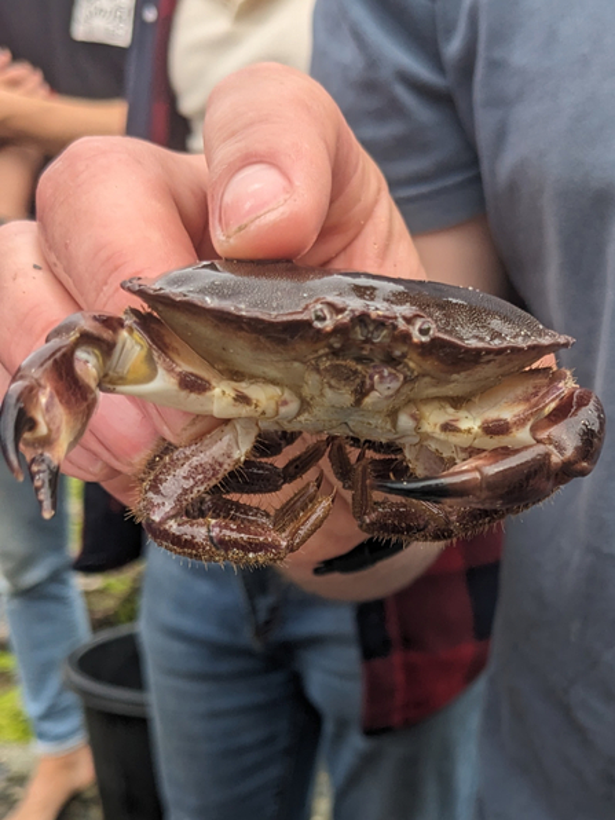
1. How far away does the black plastic bucket sit from the point where this was shot in meters? Leave out the unit.
1.40
